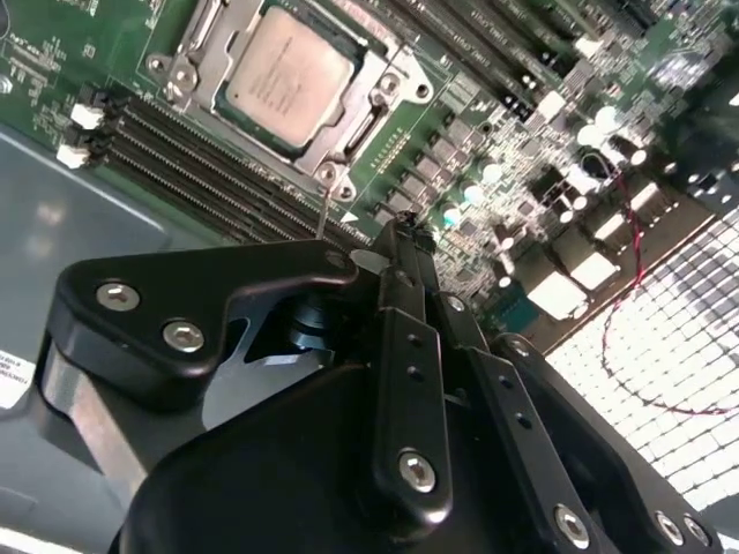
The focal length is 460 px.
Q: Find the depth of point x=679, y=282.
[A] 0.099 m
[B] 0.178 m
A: B
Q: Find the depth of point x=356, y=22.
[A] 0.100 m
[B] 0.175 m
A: B
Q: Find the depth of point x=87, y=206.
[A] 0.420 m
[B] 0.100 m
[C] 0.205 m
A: C
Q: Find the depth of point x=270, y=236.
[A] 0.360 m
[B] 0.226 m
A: B
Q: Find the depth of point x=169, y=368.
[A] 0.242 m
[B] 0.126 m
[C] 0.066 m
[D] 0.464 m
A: C
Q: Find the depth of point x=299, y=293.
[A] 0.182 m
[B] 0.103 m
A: B
